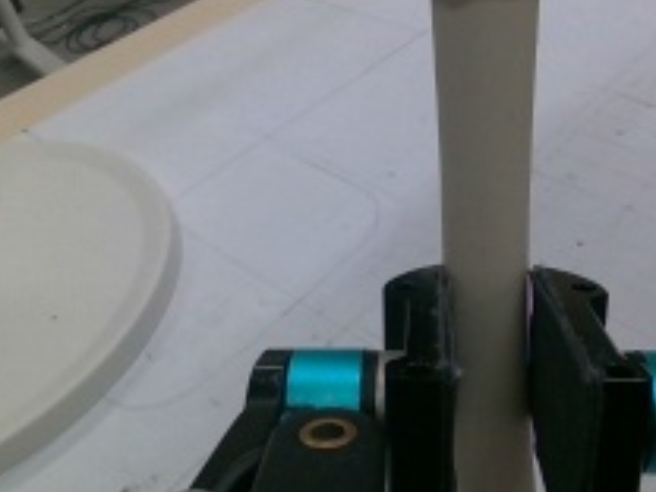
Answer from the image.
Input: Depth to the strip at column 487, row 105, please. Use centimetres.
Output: 9.2 centimetres.
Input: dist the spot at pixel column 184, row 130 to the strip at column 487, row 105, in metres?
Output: 0.317 metres.
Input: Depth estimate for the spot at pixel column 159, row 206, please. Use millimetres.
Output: 328 millimetres.
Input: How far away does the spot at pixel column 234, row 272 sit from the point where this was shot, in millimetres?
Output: 301 millimetres.
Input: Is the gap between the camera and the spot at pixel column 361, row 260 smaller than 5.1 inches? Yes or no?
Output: No.
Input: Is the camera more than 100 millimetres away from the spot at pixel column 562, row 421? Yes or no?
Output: No.
